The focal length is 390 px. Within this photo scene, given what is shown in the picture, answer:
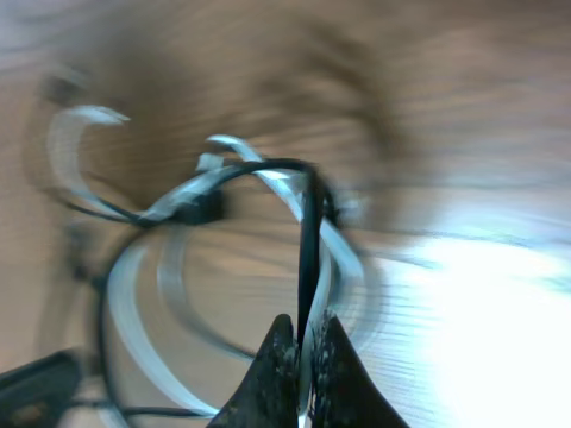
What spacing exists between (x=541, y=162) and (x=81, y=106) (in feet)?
1.084

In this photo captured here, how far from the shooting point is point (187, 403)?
38.5 cm

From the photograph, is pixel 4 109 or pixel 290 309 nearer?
pixel 290 309

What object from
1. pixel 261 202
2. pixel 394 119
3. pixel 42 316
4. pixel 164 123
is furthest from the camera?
pixel 42 316

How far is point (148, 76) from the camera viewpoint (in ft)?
0.870

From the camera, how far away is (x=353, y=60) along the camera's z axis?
0.180 metres

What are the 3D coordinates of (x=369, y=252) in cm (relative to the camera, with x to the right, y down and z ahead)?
(4.5, 2.1, 20.8)

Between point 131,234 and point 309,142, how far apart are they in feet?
0.685

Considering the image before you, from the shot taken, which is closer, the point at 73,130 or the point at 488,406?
the point at 488,406

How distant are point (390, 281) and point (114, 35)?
9.77 inches

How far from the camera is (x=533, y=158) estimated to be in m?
0.150

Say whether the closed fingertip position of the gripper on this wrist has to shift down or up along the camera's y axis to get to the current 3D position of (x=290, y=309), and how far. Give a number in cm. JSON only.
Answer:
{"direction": "down", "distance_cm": 2.9}

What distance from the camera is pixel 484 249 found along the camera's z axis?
17.2 centimetres

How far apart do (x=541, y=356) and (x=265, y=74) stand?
19.4 cm

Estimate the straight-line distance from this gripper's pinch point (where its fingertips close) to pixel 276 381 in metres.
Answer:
0.033

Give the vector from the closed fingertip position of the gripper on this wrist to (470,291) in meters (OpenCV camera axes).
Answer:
(0.086, 0.003, 0.087)

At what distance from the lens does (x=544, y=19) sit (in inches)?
5.29

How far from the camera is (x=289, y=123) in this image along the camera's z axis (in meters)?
0.211

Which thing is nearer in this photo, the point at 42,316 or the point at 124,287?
the point at 124,287

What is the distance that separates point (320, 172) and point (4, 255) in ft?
1.836

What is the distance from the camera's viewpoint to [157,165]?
0.290 m

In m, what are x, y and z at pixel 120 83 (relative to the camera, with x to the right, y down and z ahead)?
(-0.121, -0.096, 0.285)

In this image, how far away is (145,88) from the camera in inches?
10.67

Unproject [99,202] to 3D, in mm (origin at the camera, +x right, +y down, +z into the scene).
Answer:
(-171, -10, 359)

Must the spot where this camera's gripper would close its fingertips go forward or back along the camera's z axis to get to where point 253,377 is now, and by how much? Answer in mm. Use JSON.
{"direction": "back", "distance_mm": 29}

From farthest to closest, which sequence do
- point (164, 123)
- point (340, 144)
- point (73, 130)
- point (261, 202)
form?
point (73, 130)
point (164, 123)
point (261, 202)
point (340, 144)
